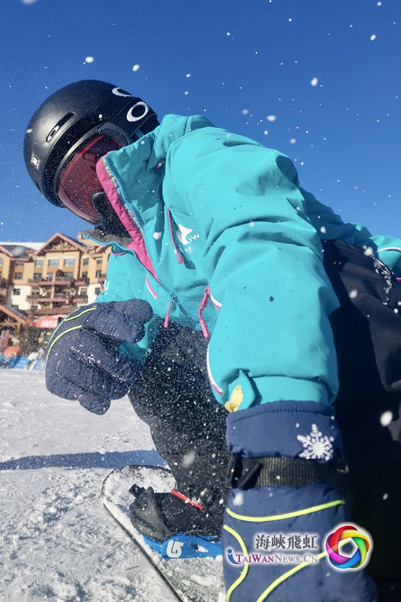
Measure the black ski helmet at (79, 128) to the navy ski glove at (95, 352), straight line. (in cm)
48.8 centimetres
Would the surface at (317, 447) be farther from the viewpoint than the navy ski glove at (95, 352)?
no
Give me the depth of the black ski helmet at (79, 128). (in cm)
92.8 centimetres
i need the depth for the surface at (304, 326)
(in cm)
37.0 centimetres
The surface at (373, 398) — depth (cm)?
44.9 centimetres
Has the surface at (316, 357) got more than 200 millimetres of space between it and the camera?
yes
